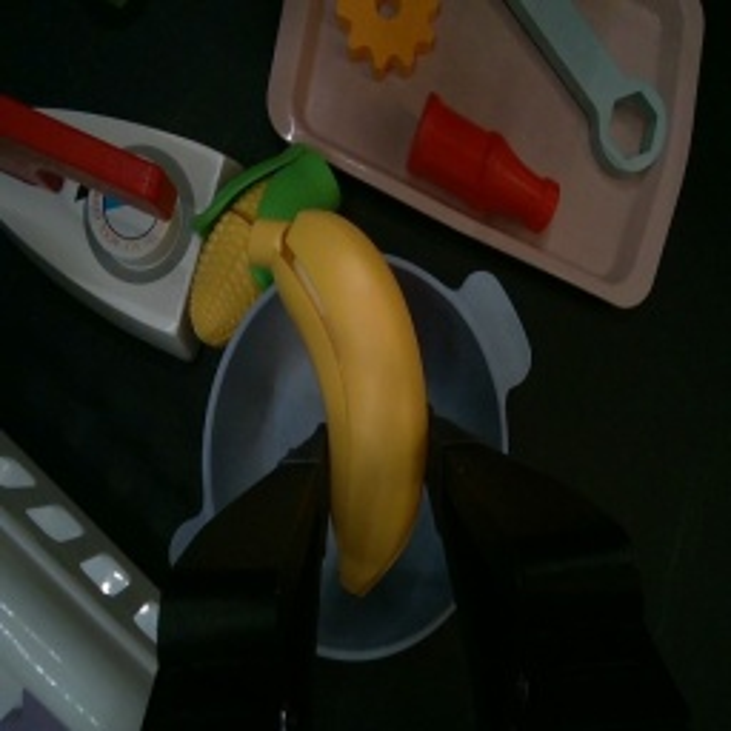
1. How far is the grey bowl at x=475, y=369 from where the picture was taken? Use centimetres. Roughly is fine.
20 cm
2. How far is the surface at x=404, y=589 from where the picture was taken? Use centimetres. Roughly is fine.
20 cm
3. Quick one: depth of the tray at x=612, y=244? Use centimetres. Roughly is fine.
26 cm
